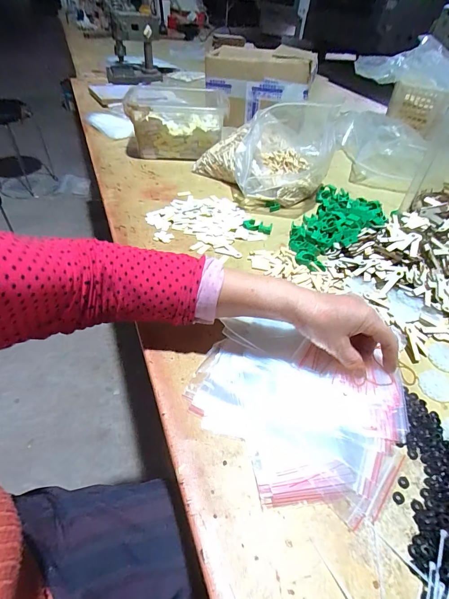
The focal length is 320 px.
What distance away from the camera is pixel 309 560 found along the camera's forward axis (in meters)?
0.26

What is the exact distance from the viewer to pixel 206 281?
1.082 ft

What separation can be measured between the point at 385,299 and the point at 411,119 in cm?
69.9

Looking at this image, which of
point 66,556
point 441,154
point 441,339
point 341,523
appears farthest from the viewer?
point 441,154

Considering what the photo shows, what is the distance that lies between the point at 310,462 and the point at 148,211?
0.50 metres

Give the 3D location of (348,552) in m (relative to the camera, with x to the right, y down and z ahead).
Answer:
(0.103, 0.211, 0.265)

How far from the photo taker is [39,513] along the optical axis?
34.9cm

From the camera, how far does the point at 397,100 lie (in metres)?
0.88

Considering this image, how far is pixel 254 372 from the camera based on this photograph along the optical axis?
1.214 ft

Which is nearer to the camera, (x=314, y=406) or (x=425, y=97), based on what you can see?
(x=314, y=406)

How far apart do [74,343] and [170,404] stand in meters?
0.94

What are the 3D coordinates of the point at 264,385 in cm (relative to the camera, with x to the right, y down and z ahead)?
(4.5, 9.7, 36.1)

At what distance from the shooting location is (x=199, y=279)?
0.33 metres

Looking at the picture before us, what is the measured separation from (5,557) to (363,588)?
26.4 cm

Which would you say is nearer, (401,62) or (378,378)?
(378,378)

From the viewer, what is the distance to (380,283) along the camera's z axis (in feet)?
1.62

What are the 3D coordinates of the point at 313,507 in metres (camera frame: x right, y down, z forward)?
(0.080, 0.186, 0.284)

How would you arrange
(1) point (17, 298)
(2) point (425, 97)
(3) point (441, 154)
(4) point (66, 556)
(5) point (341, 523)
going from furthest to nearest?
(2) point (425, 97)
(3) point (441, 154)
(4) point (66, 556)
(5) point (341, 523)
(1) point (17, 298)

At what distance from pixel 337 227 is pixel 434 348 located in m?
0.26

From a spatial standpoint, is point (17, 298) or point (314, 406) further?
point (314, 406)

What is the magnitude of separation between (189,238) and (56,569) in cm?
46.1

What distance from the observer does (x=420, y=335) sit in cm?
43.7

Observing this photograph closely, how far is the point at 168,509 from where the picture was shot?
0.36 m
